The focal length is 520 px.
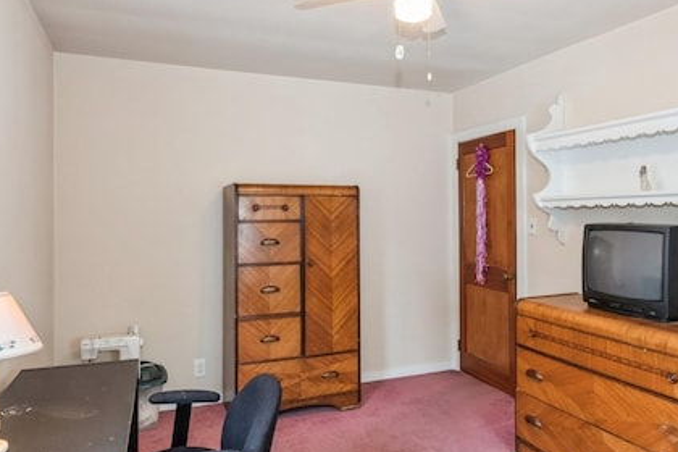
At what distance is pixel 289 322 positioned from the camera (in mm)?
3578

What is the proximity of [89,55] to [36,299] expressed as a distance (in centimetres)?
168

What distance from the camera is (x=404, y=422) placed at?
3459mm

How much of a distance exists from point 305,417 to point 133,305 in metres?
1.41

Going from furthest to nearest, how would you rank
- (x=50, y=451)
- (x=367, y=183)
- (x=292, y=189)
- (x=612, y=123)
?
(x=367, y=183), (x=292, y=189), (x=612, y=123), (x=50, y=451)

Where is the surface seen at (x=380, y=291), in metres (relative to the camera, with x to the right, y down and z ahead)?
(0.34, 0.54, 4.34)

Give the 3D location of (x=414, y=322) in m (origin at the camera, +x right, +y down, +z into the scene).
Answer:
(0.64, 0.82, 4.45)

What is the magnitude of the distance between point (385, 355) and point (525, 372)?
1654mm

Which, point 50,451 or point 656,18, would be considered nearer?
point 50,451

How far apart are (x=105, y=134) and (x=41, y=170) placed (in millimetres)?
635

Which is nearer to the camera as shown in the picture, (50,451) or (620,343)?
(50,451)

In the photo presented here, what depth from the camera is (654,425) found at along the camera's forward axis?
2.14 metres

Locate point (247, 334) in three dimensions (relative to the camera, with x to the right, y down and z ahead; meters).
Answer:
(-0.60, 0.72, 3.48)

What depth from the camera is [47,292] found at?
10.5 ft

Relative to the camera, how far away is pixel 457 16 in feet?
9.28

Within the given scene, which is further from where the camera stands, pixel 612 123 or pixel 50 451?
pixel 612 123

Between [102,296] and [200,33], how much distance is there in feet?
6.10

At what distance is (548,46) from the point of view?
3.32m

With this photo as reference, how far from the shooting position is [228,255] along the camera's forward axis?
3672 mm

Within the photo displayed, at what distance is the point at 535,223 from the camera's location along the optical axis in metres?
3.68

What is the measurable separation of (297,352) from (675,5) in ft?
9.85

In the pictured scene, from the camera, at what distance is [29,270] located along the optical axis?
269 cm

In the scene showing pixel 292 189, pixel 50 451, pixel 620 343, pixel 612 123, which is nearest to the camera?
pixel 50 451
